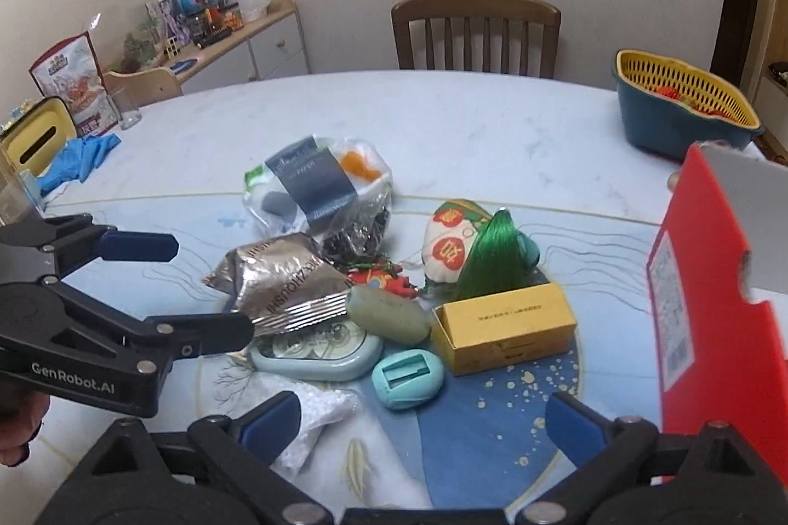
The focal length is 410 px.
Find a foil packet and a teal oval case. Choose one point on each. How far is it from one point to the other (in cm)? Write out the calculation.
Foil packet: at (274, 275), depth ~ 22.9 cm
Teal oval case: at (405, 378), depth ~ 21.8 cm
Difference across the image ~ 9.7 cm
Depth difference = 22.9 - 21.8 = 1.1 cm
Total distance = sqrt(difference across the image**2 + depth difference**2) = sqrt(9.7**2 + 1.1**2) = 9.8 cm
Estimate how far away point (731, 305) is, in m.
0.146
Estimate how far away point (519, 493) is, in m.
0.190
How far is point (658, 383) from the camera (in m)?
0.220
